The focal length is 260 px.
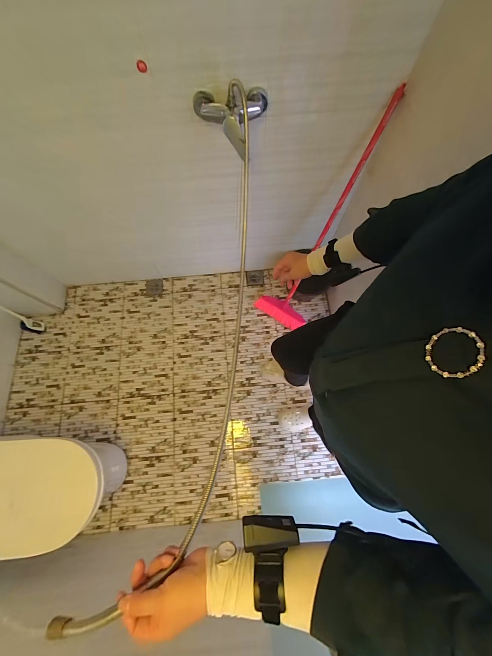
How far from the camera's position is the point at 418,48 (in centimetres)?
64.8

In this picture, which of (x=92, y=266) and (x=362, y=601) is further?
(x=92, y=266)

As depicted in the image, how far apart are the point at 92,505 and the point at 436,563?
100.9 centimetres

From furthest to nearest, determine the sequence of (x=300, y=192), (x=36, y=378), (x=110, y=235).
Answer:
(x=36, y=378), (x=110, y=235), (x=300, y=192)

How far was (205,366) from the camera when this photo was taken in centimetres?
140.2

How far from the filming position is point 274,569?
31.5cm

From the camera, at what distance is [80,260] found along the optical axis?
1.371m

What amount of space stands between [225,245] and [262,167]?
47.3 cm

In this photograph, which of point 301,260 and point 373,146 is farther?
point 373,146

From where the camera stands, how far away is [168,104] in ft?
2.232

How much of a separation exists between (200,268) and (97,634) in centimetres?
140.2

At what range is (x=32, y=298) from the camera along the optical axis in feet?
4.364

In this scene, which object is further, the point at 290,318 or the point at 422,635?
the point at 290,318

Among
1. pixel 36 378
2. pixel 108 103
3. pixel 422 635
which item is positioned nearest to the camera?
pixel 422 635

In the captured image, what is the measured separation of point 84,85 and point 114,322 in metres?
1.068

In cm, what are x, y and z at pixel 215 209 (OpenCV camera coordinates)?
(-13.2, -50.2, 109.8)

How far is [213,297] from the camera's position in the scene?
153.2 cm

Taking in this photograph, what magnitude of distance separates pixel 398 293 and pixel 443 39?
2.481 ft

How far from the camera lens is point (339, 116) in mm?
779

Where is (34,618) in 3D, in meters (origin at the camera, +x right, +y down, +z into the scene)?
(-0.566, 0.773, 0.699)

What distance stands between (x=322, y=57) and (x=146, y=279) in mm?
1265

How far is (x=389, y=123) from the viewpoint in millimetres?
779

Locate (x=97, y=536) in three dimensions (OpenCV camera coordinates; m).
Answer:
(-0.645, 0.898, 1.134)
